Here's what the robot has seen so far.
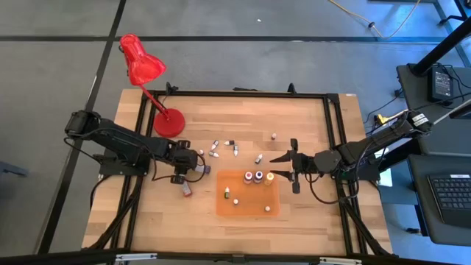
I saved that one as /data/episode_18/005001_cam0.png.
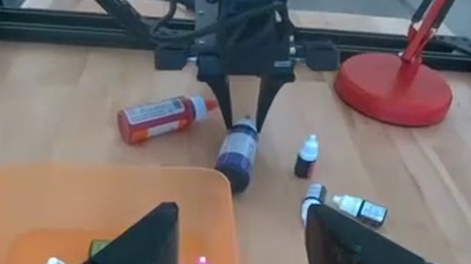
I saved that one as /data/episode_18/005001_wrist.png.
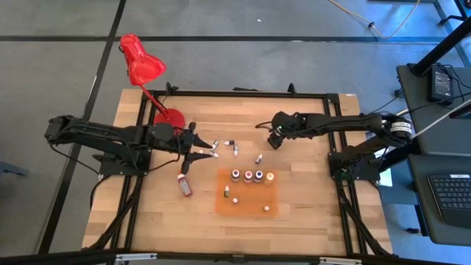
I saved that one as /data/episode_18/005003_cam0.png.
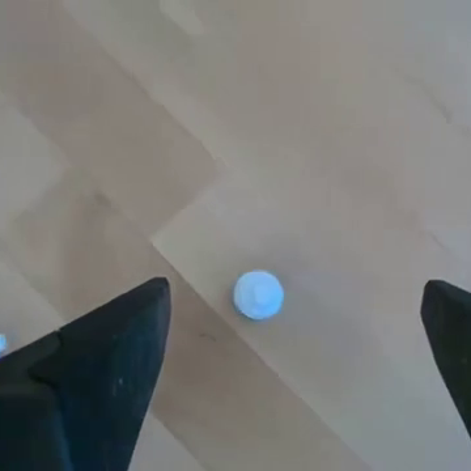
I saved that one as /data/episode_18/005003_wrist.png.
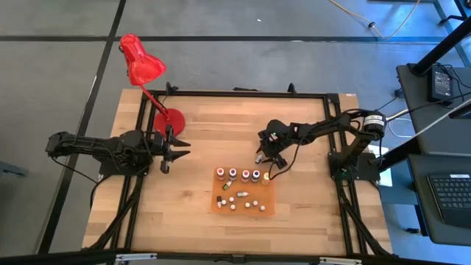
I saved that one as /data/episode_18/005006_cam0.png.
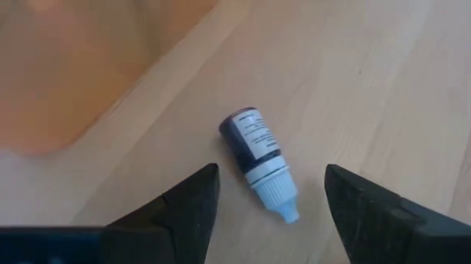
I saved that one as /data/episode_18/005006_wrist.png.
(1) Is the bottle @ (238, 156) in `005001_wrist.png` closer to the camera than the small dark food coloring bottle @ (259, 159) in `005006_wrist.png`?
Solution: no
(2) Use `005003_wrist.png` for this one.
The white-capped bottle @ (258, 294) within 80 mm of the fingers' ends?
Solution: yes
